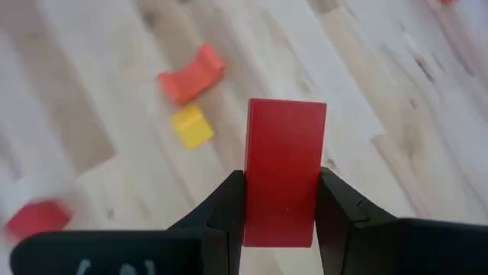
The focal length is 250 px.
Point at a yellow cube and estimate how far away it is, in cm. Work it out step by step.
Location: (191, 125)
Edges: (181, 109), (201, 144)
Size in pixels = √((201 − 181)² + (144 − 109)²) = 40 px
True size ≈ 4.0 cm
Depth = focal length × true size / size in pixels = 250 × 4.0 / 40 = 25.0 cm
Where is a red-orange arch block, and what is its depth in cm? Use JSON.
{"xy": [193, 74], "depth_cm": 25.1}
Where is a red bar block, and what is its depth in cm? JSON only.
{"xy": [284, 153], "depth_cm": 9.3}
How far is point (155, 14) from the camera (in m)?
0.267
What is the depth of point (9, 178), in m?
0.238
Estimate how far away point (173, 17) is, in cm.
26.8
